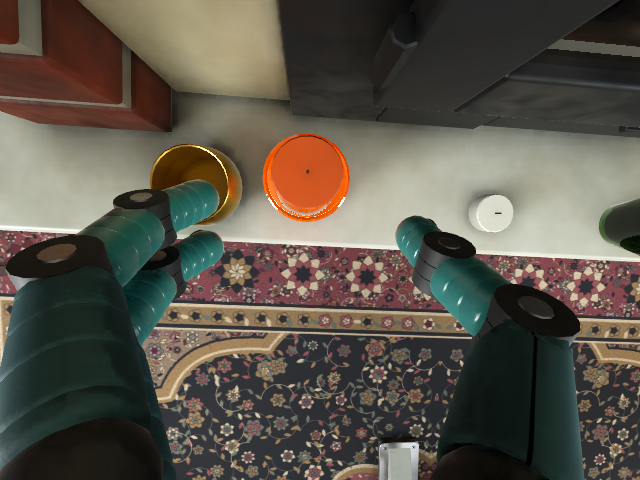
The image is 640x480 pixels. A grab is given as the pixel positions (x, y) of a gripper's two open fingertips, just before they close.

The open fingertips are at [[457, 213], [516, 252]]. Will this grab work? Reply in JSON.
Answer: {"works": false, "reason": "slips"}

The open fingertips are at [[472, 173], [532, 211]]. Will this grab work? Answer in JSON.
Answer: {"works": false, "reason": "slips"}

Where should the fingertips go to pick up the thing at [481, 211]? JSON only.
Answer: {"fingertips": [[487, 240], [491, 184]]}

